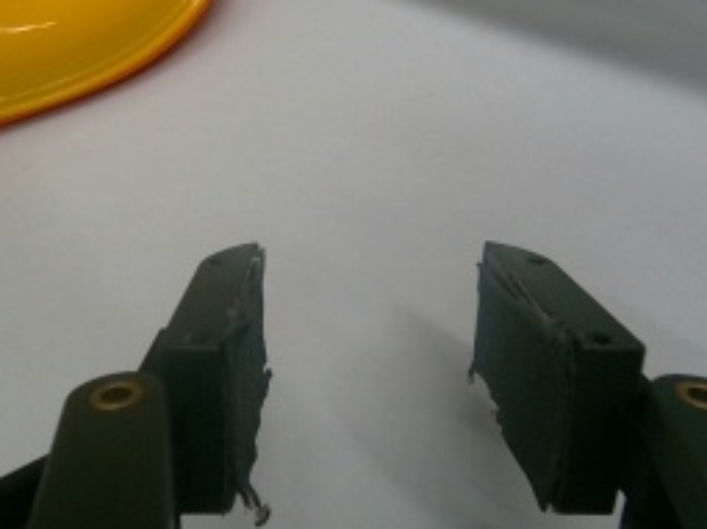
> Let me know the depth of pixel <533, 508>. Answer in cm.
The camera sees pixel <533, 508> at a depth of 11.0 cm.
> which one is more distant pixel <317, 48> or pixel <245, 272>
When pixel <317, 48> and pixel <245, 272> are compared by camera distance, the farther is pixel <317, 48>.
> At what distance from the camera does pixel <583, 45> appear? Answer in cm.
Measured from the camera, pixel <583, 45> is 16.8 cm away.
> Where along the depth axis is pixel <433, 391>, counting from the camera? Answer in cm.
From the lens, pixel <433, 391> is about 12.3 cm away.
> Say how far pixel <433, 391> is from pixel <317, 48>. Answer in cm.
distance from pixel <433, 391> to pixel <317, 48> is roughly 11.2 cm
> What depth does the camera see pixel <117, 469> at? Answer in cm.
The camera is separated from pixel <117, 469> by 5.6 cm.
